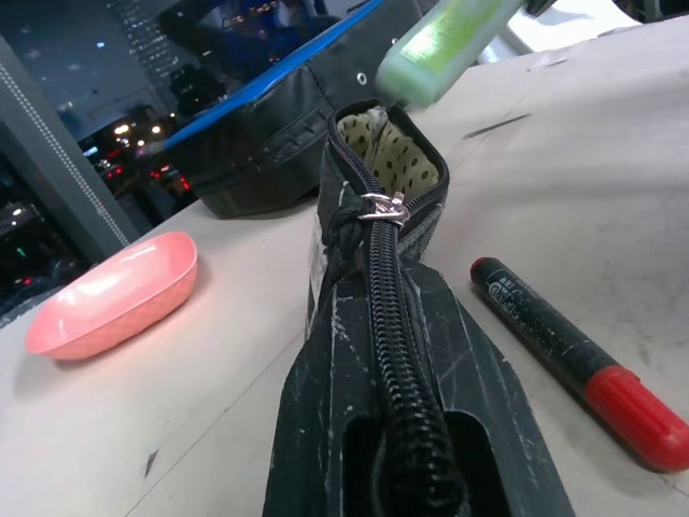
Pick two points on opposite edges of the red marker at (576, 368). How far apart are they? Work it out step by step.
Actual size ≈ 1.9 cm
Endpoints: (564, 383), (598, 346)
Size in pixels = √((598 − 564)² + (383 − 346)²) = 50 px
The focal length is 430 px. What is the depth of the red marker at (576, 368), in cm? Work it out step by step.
Depth = focal length × actual size ÷ size in pixels = 430 × 1.9 ÷ 50 = 16.3 cm
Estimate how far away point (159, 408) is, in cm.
25.4
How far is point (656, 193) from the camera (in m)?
0.239
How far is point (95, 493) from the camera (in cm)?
21.5
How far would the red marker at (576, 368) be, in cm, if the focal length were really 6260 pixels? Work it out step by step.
Depth = focal length × actual size ÷ size in pixels = 6260 × 1.9 ÷ 50 = 237.9 cm
